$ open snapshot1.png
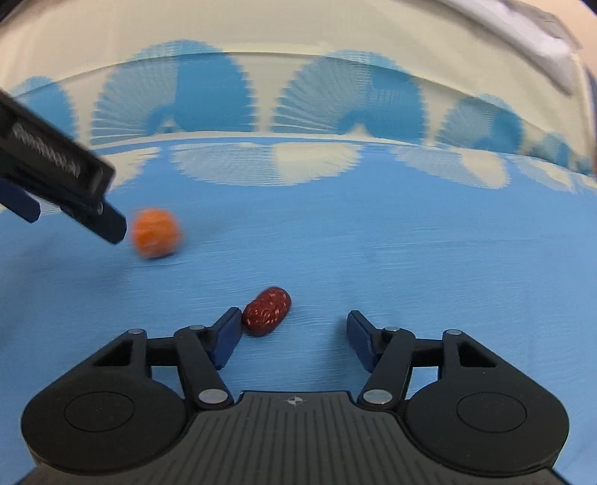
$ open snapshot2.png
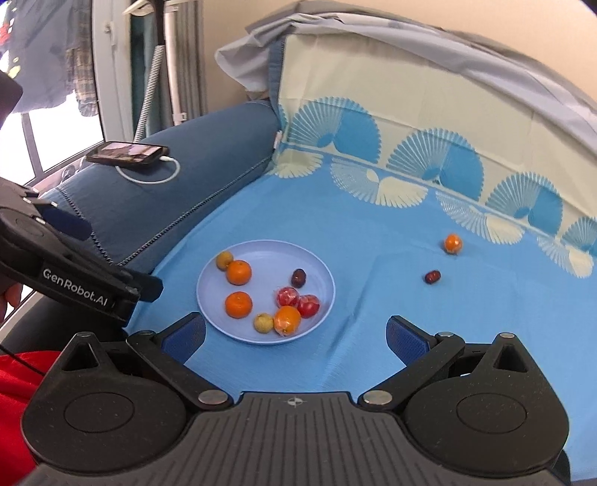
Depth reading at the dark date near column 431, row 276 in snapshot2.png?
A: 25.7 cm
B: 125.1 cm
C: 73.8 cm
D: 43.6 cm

D: 43.6 cm

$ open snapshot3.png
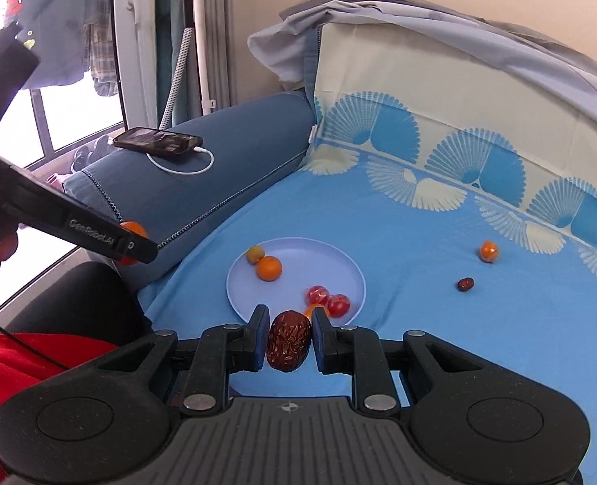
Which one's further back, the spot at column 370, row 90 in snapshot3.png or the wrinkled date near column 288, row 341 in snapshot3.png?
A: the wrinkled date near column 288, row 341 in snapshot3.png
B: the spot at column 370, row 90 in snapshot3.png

B: the spot at column 370, row 90 in snapshot3.png

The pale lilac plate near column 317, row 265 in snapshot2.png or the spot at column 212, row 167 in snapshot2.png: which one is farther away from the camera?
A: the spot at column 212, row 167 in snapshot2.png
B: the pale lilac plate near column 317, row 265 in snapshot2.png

A: the spot at column 212, row 167 in snapshot2.png

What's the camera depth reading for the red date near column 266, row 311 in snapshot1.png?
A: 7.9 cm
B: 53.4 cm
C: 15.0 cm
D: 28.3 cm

C: 15.0 cm

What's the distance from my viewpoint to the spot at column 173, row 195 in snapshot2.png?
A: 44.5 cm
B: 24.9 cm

A: 44.5 cm

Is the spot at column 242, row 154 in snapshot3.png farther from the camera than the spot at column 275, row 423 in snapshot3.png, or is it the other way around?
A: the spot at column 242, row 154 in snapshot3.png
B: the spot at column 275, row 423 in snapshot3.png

A: the spot at column 242, row 154 in snapshot3.png

